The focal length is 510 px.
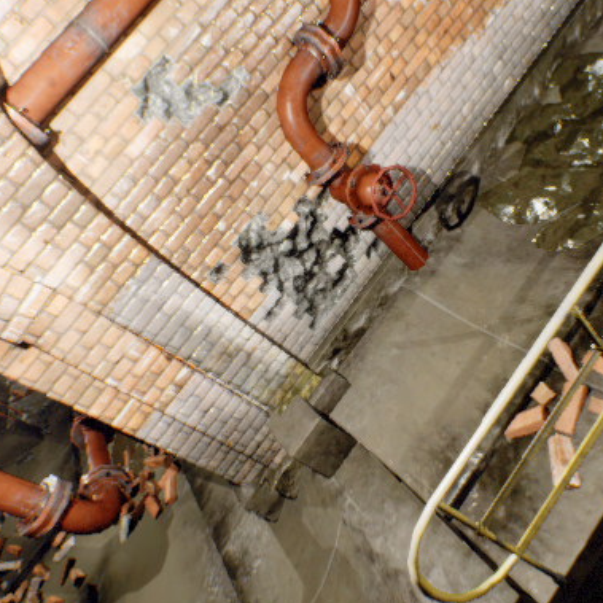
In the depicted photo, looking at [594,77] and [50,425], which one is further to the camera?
[50,425]

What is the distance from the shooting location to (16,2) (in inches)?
114

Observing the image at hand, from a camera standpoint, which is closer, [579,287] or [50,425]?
[579,287]

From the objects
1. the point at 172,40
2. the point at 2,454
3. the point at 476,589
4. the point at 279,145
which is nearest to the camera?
the point at 476,589

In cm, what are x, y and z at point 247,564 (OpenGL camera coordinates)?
(-44, -227, -453)

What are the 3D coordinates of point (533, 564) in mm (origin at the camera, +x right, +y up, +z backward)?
(1170, -1311, -2442)

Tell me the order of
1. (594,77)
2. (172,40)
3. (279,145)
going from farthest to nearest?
(594,77) → (279,145) → (172,40)

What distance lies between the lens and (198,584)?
16.6 feet

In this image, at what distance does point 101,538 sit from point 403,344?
5.08 m

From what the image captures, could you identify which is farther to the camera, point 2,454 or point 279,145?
point 2,454

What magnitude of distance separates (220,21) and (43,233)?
170cm

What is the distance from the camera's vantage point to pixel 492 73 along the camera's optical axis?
4.26m

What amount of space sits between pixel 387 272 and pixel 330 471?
1651mm

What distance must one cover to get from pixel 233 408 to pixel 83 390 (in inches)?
40.2

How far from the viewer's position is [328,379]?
4.06 m

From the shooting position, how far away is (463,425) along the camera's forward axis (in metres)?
3.49

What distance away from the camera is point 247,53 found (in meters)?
3.42

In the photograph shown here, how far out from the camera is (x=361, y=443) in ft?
12.9

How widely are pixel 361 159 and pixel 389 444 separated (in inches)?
87.0

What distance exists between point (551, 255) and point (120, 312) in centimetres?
311

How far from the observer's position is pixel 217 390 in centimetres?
387

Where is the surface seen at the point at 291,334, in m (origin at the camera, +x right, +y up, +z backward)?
(-0.05, -0.27, -4.12)

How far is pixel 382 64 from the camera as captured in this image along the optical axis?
12.5 feet
